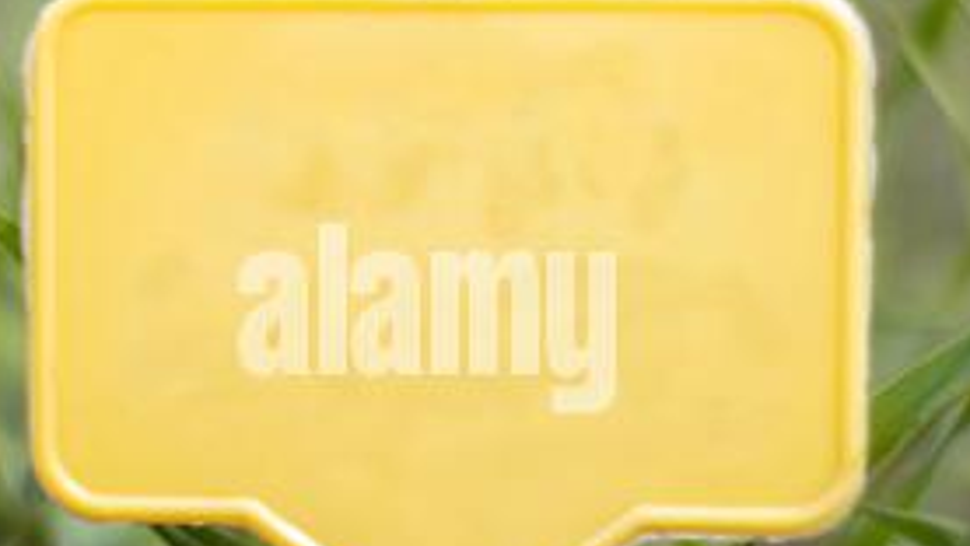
(1) How far away from the viewer does the yellow plastic garden marker sit? No need to be exact.
Solution: 0.24 m
